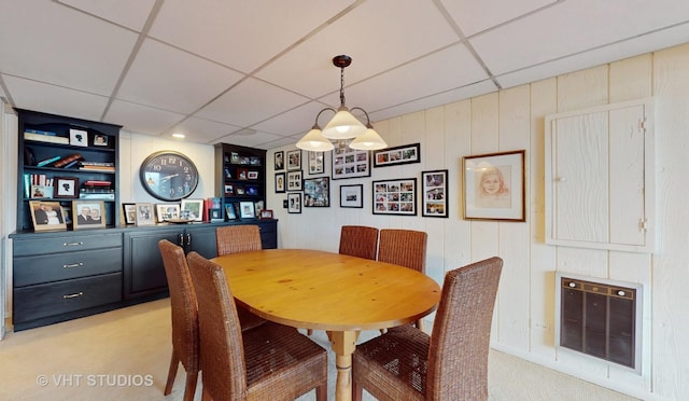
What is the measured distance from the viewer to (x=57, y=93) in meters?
2.26

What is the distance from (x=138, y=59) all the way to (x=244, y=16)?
35.5 inches

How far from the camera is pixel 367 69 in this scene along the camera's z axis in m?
1.88

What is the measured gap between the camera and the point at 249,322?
5.95ft

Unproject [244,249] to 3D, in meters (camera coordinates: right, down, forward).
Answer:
(-0.99, 0.49, 2.69)

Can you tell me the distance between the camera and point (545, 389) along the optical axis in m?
1.78

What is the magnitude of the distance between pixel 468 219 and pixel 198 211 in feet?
12.0

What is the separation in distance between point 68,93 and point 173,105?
761 mm

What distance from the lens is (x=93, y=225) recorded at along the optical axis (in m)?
3.09

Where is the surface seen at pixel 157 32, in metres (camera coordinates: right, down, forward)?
(-1.01, -0.90, 1.46)

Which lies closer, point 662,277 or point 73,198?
point 662,277

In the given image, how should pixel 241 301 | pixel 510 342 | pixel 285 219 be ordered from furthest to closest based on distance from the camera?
1. pixel 285 219
2. pixel 510 342
3. pixel 241 301

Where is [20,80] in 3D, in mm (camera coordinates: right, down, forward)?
(-2399, -890, 2014)

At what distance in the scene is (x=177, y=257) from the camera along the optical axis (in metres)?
1.40

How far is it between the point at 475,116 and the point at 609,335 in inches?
71.7

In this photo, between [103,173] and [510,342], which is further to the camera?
[103,173]

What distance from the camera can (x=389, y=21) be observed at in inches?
54.7

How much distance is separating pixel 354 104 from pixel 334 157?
3.71 ft

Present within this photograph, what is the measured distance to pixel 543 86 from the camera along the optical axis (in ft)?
6.75

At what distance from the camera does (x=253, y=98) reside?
93.6 inches

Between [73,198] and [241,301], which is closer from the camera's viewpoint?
[241,301]

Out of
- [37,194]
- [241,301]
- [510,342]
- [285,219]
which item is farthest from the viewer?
[285,219]

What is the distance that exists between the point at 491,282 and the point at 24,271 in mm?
3851
